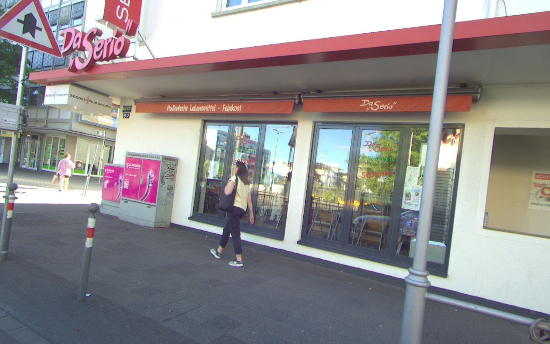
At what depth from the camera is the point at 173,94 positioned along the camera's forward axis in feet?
27.1

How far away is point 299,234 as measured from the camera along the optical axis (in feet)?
20.9

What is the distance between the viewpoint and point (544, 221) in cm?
600

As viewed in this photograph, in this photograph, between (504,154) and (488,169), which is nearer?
(488,169)

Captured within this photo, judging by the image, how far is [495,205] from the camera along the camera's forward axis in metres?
6.44

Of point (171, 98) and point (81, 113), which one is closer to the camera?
point (171, 98)

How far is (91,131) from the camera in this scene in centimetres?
2618

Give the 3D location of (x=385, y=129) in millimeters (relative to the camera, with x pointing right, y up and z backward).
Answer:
(1980, 728, -5778)

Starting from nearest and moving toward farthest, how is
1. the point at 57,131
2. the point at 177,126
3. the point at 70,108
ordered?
the point at 177,126, the point at 70,108, the point at 57,131

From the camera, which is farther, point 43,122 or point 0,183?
point 43,122

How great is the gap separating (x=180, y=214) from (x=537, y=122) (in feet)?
24.0

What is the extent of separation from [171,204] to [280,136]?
8.62 metres

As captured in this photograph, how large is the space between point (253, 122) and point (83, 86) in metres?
5.07

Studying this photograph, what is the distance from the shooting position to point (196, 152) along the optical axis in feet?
26.3

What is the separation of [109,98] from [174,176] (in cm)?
345

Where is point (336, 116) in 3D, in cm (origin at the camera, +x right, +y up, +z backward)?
(118, 102, -621)

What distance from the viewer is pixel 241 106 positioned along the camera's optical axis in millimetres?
6973

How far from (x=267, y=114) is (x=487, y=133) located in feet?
12.9

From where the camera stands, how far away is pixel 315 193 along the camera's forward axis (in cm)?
654

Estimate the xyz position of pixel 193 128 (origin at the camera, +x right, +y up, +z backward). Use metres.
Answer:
(-2.03, 1.05, -8.17)

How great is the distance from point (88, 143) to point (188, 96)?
85.1 feet

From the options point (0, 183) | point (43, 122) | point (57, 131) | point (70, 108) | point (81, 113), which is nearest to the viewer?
point (70, 108)

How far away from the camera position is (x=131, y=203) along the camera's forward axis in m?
8.29
